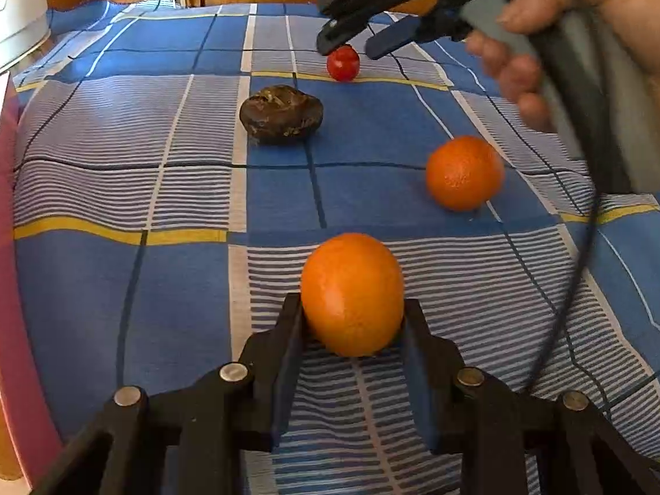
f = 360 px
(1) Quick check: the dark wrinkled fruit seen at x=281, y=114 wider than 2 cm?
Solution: yes
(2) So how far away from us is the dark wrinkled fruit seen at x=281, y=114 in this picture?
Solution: 17.8 cm
